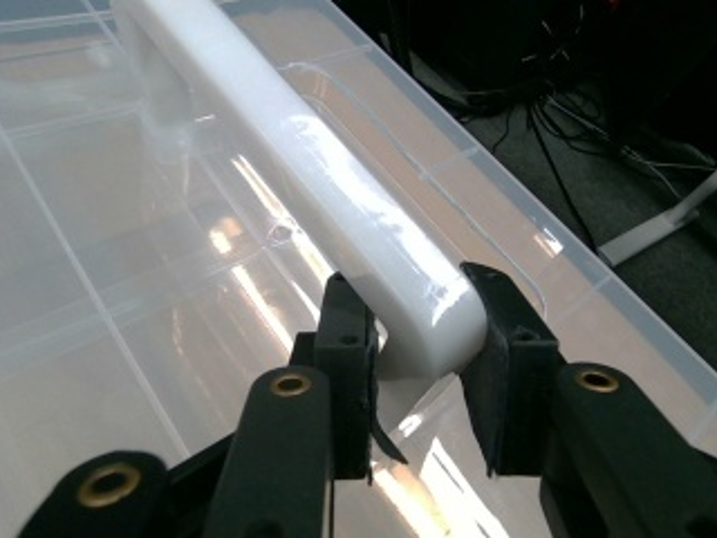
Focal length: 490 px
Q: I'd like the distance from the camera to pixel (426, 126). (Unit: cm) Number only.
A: 45
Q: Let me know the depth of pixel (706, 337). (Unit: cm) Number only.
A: 128
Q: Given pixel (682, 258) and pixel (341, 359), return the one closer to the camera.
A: pixel (341, 359)
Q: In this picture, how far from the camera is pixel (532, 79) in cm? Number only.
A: 159
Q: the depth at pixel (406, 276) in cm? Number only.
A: 9
